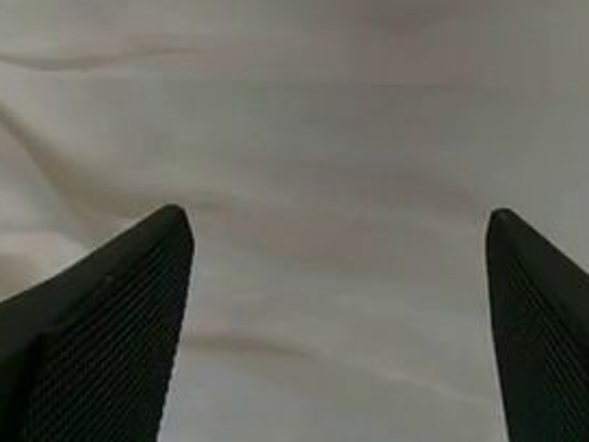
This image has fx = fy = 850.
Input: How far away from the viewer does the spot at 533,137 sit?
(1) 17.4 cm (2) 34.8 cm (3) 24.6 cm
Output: (3) 24.6 cm
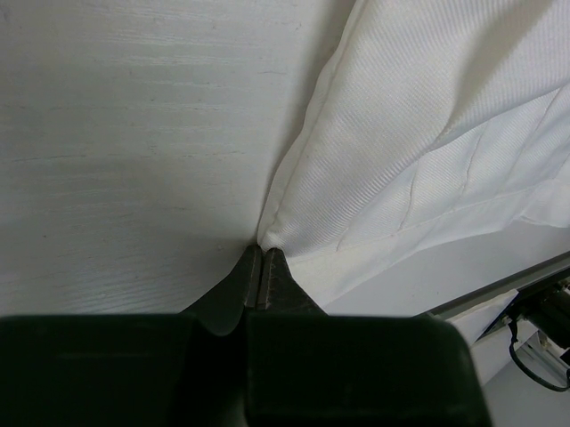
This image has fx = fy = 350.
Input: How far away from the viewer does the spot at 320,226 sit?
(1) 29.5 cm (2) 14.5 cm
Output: (2) 14.5 cm
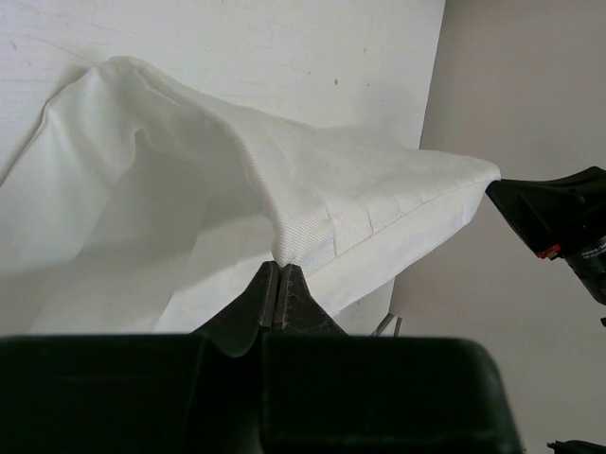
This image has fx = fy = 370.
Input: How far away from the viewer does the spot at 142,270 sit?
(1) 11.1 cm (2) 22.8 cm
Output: (2) 22.8 cm
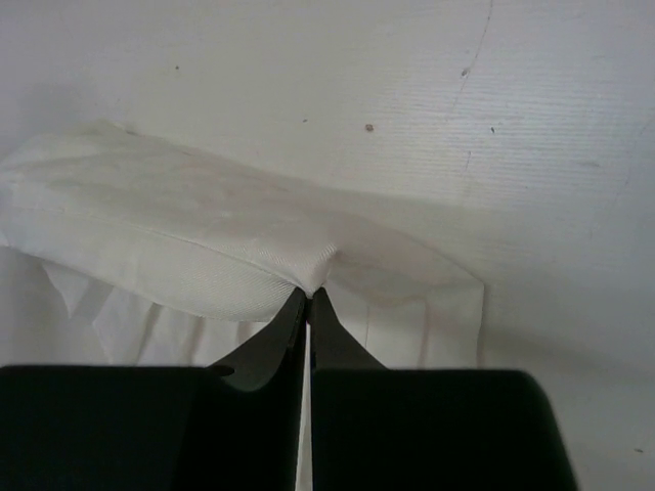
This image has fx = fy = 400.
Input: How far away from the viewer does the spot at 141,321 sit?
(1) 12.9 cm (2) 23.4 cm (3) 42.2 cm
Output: (3) 42.2 cm
